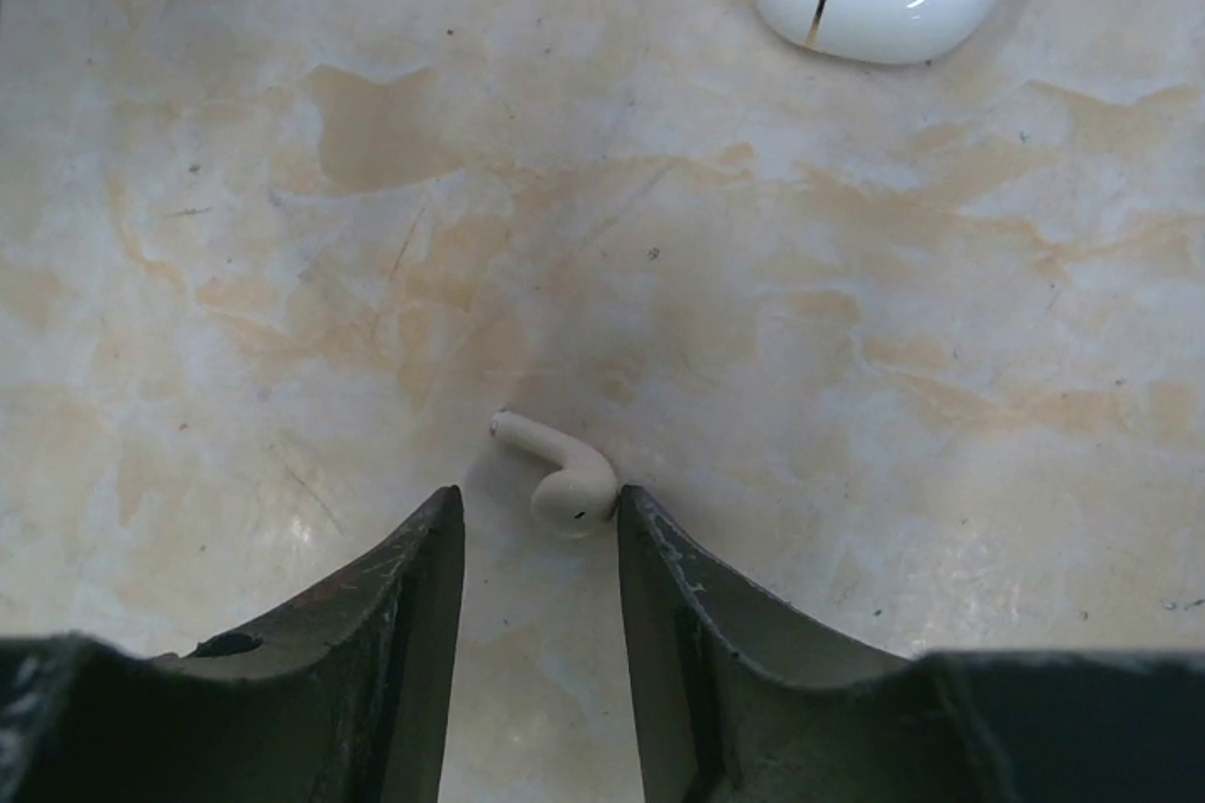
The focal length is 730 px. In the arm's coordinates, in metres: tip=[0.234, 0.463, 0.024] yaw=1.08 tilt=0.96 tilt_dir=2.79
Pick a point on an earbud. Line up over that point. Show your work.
Earbud: at (573, 499)
Going straight down, the gripper lands at: (547, 501)
Offset right in the picture: about 0.005 m
Offset up in the picture: about 0.001 m
Picture right, in the arm's axes = (cos(yaw), sin(yaw)) = (cos(1.08), sin(1.08)) = (0.471, 0.882)
Picture up, in the arm's axes = (-sin(yaw), cos(yaw)) = (-0.882, 0.471)
Move = offset right * picture right + offset up * picture up = 0.005 * (0.471, 0.882) + 0.001 * (-0.882, 0.471) = (0.001, 0.005) m
New position = tip + move = (0.234, 0.463) + (0.001, 0.005) = (0.235, 0.468) m
Distance to move = sqrt(0.001^2 + 0.005^2) = 0.005 m
Lined up before the move (within 0.02 m)? 0.005 < 0.02, so yes
